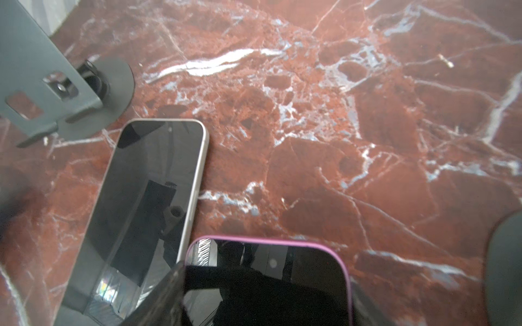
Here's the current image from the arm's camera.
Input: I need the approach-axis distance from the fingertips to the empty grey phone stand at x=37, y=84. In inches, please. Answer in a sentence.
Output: In the gripper's forward direction, the gap from the tips to the empty grey phone stand at x=37, y=84 measures 2.8 inches.
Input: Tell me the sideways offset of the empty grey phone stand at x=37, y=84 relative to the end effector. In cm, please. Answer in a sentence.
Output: The lateral move that lines the hand up with the empty grey phone stand at x=37, y=84 is 14.2 centimeters left.
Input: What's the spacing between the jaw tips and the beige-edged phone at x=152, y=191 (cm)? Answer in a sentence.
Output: The Euclidean distance from the gripper fingertips to the beige-edged phone at x=152, y=191 is 7.9 centimeters.
